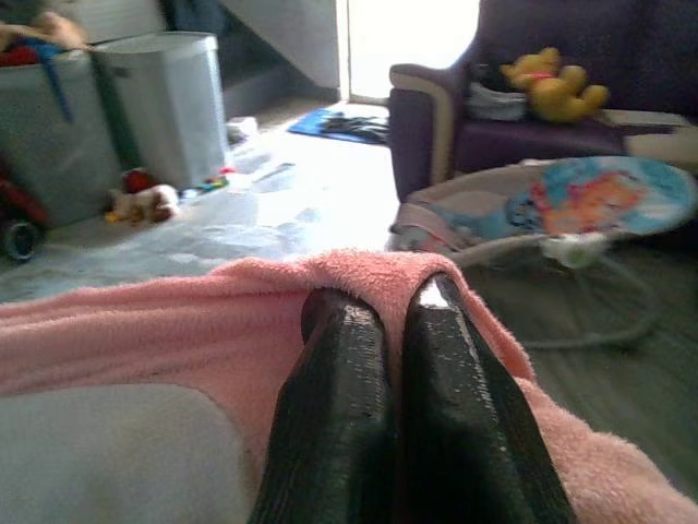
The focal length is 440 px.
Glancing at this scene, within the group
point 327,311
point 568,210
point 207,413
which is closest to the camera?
point 327,311

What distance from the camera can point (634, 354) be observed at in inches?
39.99

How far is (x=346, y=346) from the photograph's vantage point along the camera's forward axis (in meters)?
0.065

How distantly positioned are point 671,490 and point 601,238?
0.946m

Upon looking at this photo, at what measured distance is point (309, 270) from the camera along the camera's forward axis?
0.092 meters

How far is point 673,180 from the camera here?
0.979 metres

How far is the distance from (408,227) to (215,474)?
1.054 m

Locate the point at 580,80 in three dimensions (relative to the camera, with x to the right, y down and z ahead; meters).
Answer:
(0.644, -0.505, 1.227)

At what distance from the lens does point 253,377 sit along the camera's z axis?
0.101m

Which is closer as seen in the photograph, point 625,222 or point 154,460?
point 154,460

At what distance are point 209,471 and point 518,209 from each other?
46.71 inches

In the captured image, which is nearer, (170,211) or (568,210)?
(568,210)

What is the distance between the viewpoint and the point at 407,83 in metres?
1.310

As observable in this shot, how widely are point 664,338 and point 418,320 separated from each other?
1.230 m

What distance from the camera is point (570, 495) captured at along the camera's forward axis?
0.072m

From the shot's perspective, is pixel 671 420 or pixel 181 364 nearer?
pixel 181 364

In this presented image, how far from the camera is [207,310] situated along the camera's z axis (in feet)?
0.355

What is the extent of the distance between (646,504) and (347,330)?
5.4 cm

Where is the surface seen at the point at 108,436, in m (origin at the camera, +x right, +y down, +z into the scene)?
(-0.053, 0.038, 0.097)

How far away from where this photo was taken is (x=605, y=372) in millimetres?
980

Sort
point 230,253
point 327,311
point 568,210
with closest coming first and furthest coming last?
point 327,311 < point 568,210 < point 230,253

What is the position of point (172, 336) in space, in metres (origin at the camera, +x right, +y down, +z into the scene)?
(-0.043, 0.018, 0.109)
